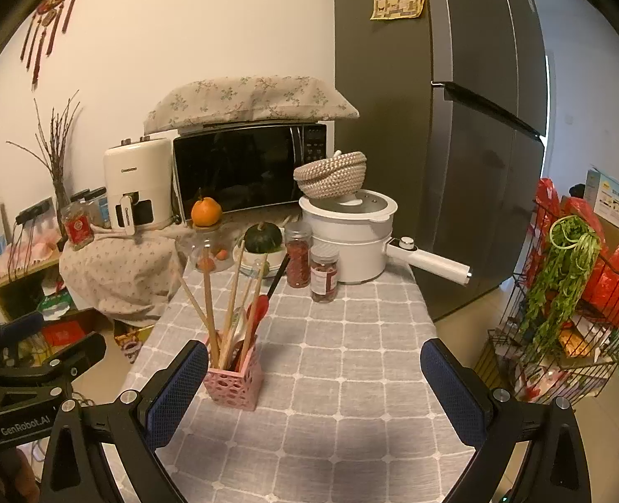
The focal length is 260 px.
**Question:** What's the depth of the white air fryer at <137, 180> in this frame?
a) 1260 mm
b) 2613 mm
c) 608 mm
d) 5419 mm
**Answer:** c)

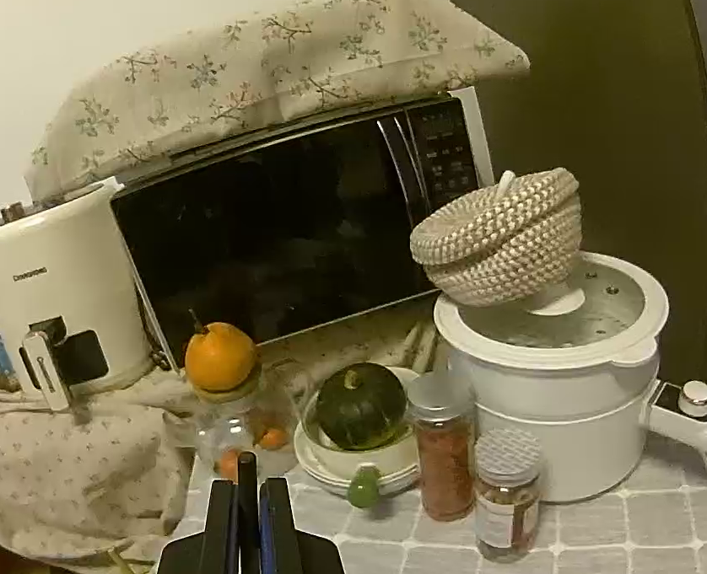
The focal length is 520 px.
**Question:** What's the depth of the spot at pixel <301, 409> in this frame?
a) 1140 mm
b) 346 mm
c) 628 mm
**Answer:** c)

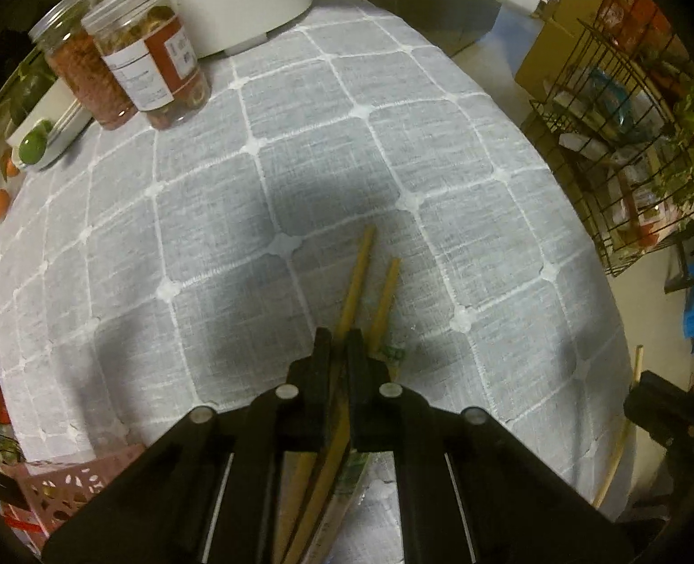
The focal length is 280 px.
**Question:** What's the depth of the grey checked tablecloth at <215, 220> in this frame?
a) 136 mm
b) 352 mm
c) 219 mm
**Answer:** a)

